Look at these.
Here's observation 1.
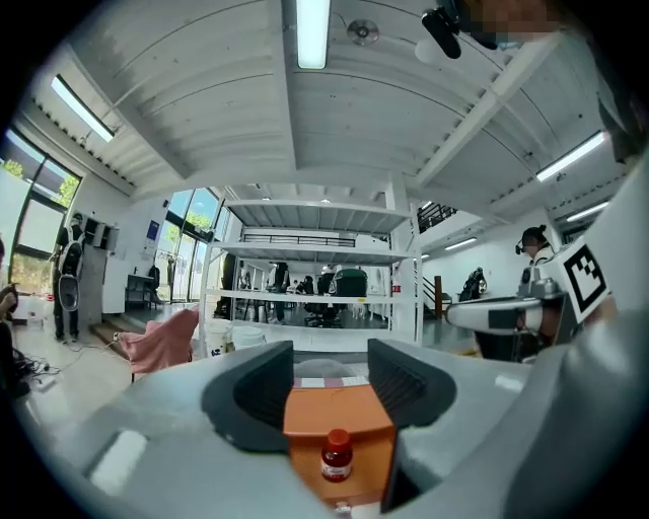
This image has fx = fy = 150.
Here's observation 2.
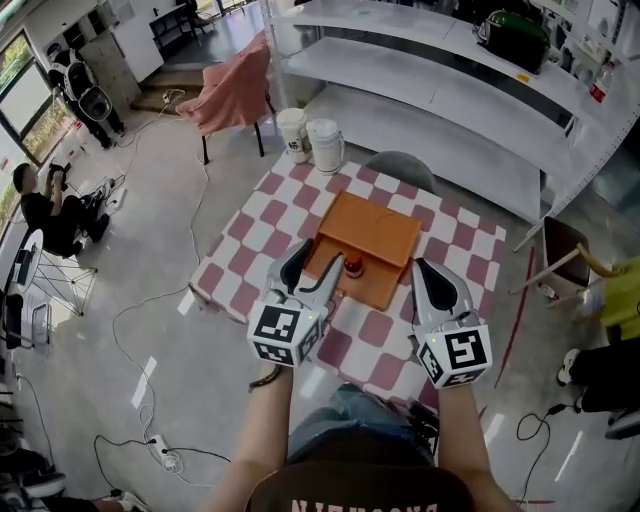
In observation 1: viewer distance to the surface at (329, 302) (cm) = 120
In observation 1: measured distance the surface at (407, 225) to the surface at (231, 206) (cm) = 205
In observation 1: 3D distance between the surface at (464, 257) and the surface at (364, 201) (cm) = 479
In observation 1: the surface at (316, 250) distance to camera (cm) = 125
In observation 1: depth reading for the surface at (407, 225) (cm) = 186
